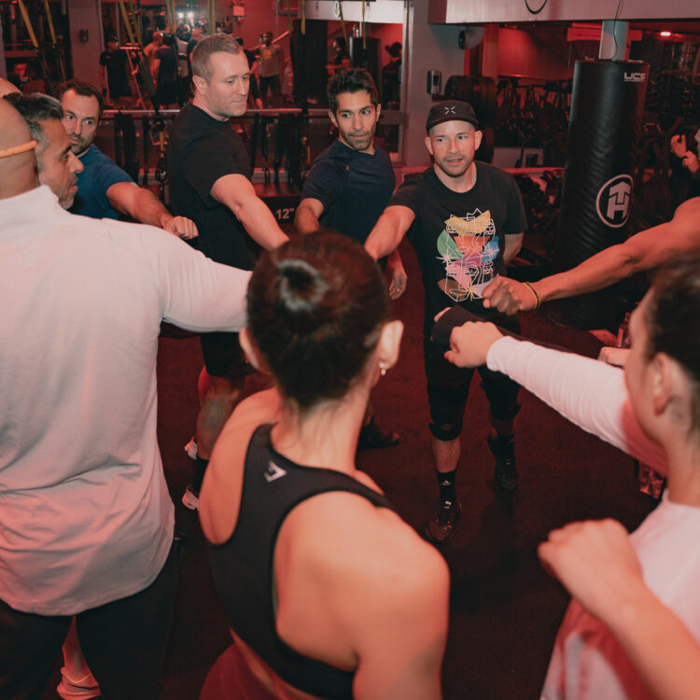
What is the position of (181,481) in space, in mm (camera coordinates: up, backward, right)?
(-572, -2930, -735)

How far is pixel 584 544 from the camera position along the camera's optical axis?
79cm

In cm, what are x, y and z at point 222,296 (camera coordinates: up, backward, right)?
(11, -133, -25)

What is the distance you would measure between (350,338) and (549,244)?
17.8 ft

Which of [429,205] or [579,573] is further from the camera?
[429,205]

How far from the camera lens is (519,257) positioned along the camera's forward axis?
581cm

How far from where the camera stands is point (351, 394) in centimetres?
91

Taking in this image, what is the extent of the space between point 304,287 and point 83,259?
1.71 ft

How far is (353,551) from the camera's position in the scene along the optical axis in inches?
30.0

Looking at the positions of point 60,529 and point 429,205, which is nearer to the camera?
point 60,529

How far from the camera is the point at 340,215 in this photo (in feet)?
9.87

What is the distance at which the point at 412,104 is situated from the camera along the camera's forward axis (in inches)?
350

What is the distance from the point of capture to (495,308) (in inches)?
96.7

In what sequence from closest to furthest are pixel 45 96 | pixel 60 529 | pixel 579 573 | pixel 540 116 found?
1. pixel 579 573
2. pixel 60 529
3. pixel 45 96
4. pixel 540 116

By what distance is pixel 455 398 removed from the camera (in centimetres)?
247

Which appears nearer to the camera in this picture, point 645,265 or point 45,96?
point 45,96

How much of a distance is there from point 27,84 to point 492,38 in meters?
6.66

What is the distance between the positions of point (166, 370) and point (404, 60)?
6.46m

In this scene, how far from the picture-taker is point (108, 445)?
4.08ft

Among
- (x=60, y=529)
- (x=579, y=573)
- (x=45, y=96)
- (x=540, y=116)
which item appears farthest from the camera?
(x=540, y=116)

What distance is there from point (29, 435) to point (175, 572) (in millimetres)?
480

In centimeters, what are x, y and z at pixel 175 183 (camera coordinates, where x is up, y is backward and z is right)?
(64, -259, -68)

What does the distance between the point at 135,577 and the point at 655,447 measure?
100 cm
